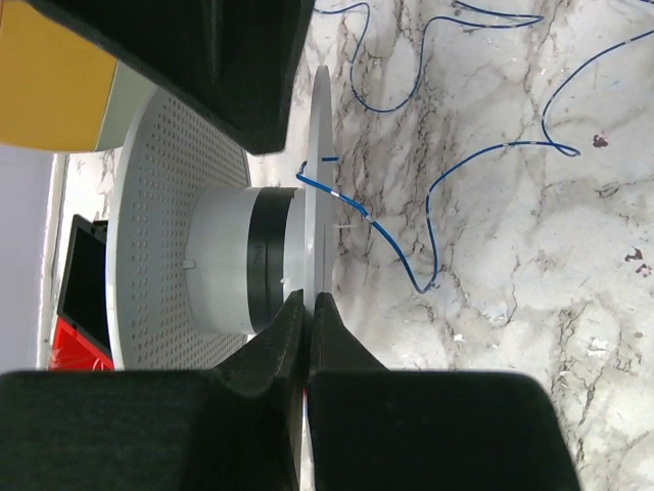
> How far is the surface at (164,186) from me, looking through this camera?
15.9 cm.
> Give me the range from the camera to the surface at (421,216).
32.5 cm.
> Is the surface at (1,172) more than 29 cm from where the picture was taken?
Yes.
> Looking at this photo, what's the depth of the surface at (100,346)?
40.7 cm.
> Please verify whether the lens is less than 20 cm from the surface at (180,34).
Yes.
